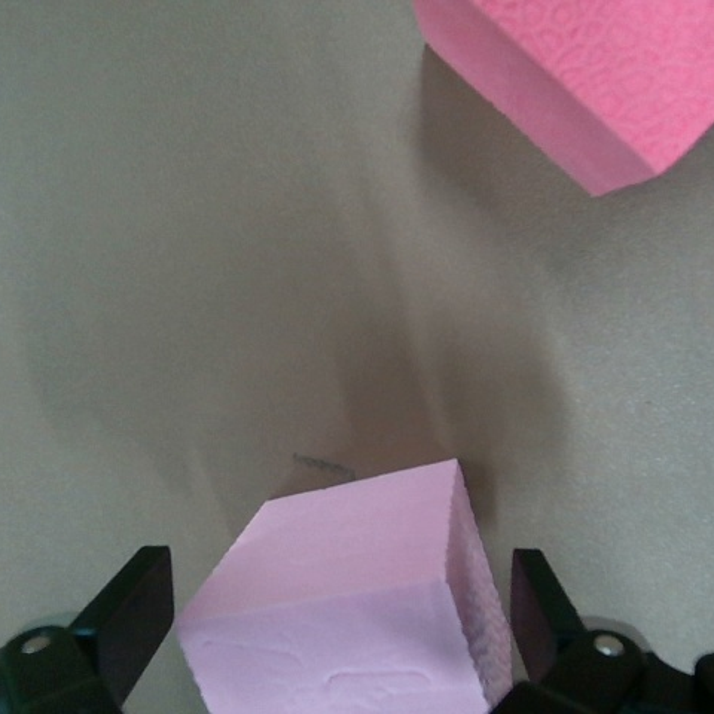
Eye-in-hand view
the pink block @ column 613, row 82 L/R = right
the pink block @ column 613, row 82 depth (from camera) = 9 centimetres
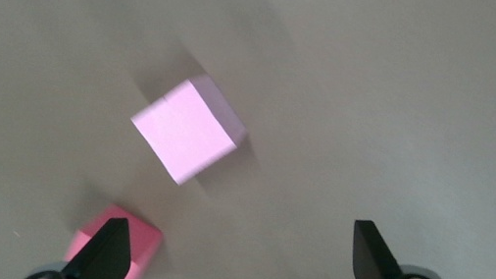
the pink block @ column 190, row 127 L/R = left
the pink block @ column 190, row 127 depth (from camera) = 30 centimetres
